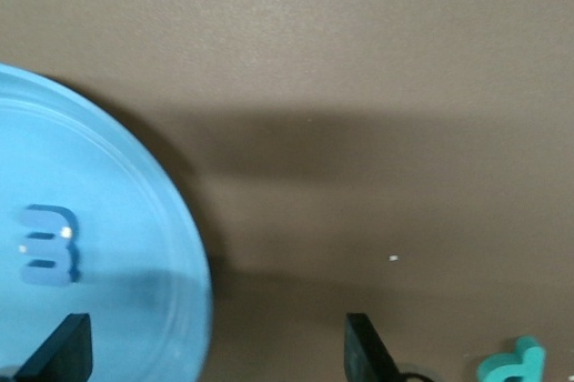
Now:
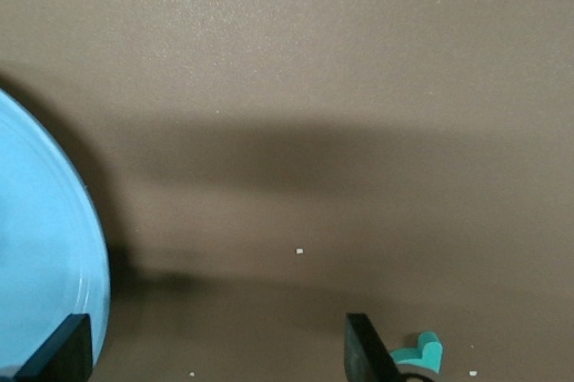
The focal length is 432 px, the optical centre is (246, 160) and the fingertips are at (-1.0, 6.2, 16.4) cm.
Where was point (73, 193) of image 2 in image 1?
[163, 206]
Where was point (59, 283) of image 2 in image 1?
[149, 298]
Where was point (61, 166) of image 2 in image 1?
[150, 178]
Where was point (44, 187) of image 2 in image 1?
[133, 201]
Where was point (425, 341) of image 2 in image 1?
[526, 346]
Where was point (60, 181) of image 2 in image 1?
[149, 194]
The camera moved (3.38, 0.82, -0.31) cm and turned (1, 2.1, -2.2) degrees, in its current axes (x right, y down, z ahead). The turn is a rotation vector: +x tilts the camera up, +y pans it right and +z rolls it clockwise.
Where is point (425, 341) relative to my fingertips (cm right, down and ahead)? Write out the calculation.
In image 1: (526, 346)
Lens distortion: small
Corrected for the turn = (526, 346) rotated by (-1, -2.1, 2.2) degrees = (499, 361)
Shift in x = 499 - 425 = 74 px
Pixels from centre = 499 - 246 = 253 px
Depth = (focal length * move right - pixels from centre * move ahead) / shift = (432 * 3.38 - 253 * (-0.31)) / 74 = (1460.16 - (-78.43)) / 74 = 1538.59 / 74 = 20.8 cm
Right of the camera = (x - centre x) * depth / focal length = (425 - 246) * 20.8 / 432 = 8.6 cm
Down from the camera = (y - centre y) * depth / focal length = (341 - 160) * 20.8 / 432 = 8.7 cm
Offset = (right, down, depth) - fingertips = (8.6, 8.7, 20.8) - (-1.0, 6.2, 16.4) = (9.6, 2.5, 4.4) cm
Would closing now pinch that exact spot? no
